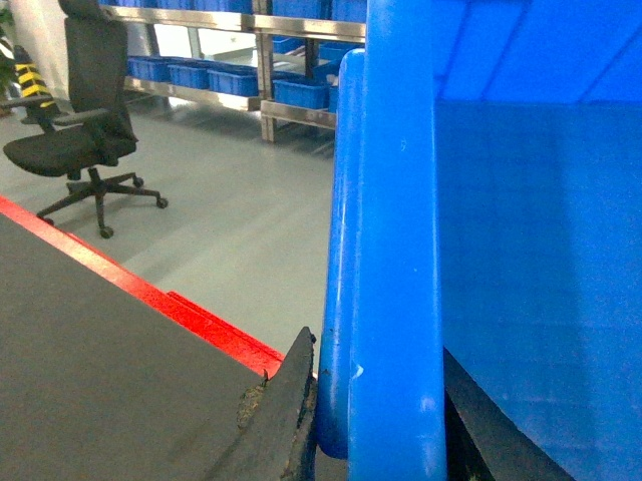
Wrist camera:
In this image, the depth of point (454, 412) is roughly 7 cm.
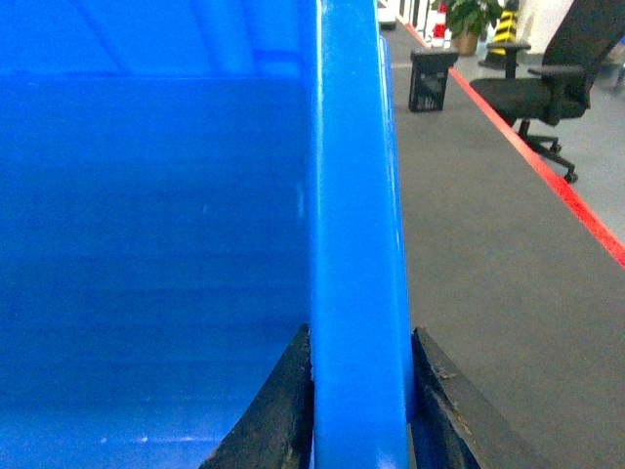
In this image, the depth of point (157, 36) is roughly 23 cm.
